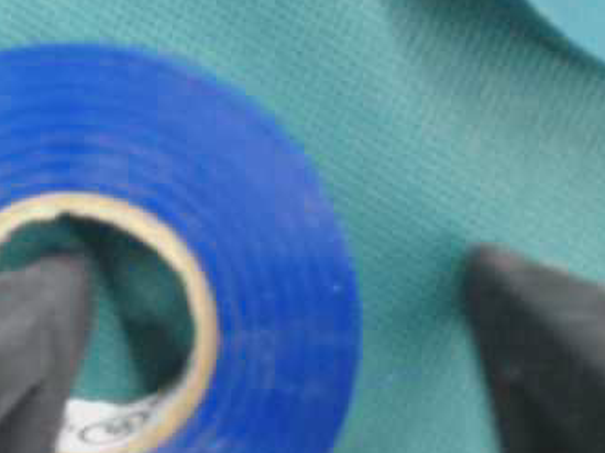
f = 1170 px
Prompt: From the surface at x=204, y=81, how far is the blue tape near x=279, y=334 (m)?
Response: 0.034 meters

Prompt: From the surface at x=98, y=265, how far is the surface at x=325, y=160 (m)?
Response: 0.036 meters

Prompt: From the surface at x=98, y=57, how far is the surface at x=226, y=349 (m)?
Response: 0.041 meters

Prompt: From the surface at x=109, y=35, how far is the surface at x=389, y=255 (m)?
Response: 0.051 meters

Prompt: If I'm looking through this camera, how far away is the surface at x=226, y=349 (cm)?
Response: 15.1 centimeters

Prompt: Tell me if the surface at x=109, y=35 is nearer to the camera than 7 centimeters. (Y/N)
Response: N

